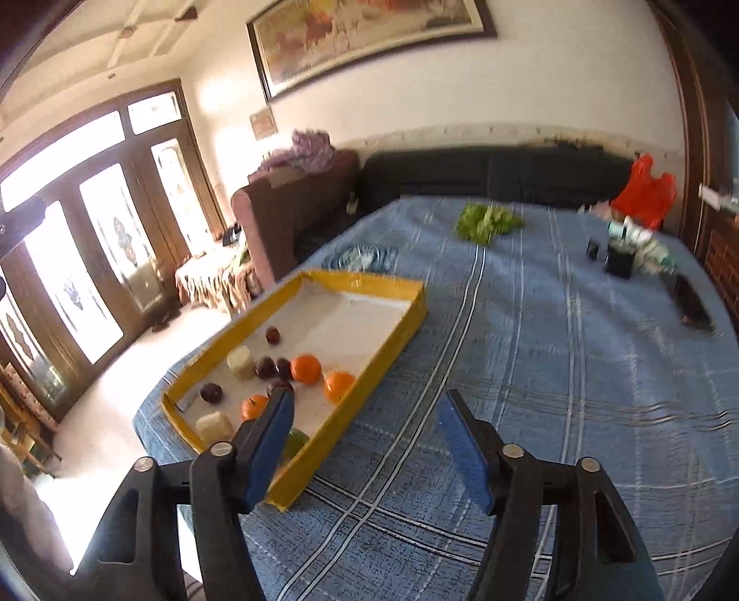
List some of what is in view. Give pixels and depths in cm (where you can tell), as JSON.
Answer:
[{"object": "red bag", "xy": [644, 194]}, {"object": "dark cup", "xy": [619, 264]}, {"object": "blue checked cloth", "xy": [554, 370], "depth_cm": 25.1}, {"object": "oranges", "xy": [305, 369], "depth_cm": 30.6}, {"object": "phone", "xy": [693, 303]}]

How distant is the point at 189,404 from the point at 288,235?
131.6cm

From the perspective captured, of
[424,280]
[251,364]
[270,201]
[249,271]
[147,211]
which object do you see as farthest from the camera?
[147,211]

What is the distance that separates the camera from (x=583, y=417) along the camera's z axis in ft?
0.651

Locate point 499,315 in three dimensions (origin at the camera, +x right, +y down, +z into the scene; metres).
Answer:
(0.172, -0.005, 0.338)

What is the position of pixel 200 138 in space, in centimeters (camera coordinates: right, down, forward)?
(-194.9, -213.5, 243.4)

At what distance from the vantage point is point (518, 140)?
1.242m

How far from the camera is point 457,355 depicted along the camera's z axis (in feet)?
1.006

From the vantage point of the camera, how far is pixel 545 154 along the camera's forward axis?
3.523 feet

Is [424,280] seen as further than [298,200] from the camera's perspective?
No

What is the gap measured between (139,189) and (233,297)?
1.893 m

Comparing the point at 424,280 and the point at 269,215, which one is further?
the point at 269,215

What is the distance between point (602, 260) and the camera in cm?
37.5

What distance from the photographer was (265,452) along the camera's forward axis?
7.8 centimetres

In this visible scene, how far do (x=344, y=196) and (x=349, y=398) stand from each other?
5.535 ft

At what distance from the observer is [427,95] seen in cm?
132.4

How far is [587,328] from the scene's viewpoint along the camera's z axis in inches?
10.82

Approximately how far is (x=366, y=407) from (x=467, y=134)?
176.3 centimetres
